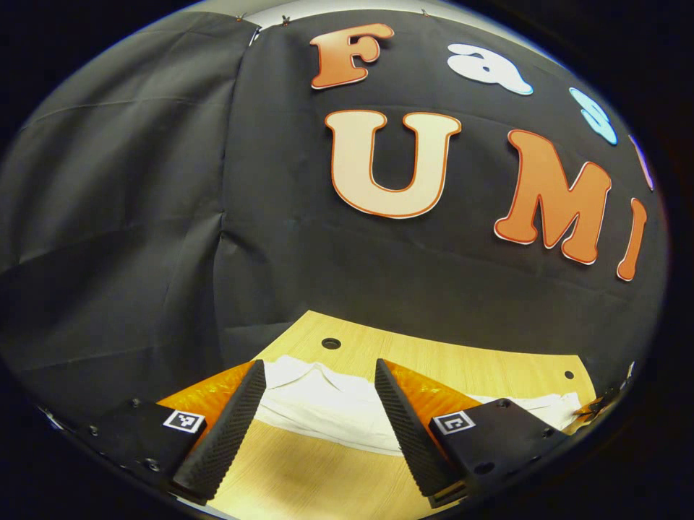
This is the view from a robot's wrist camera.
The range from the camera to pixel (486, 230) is 19.3 in.
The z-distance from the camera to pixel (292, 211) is 25.7 in.
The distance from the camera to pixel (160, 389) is 18.6 in.
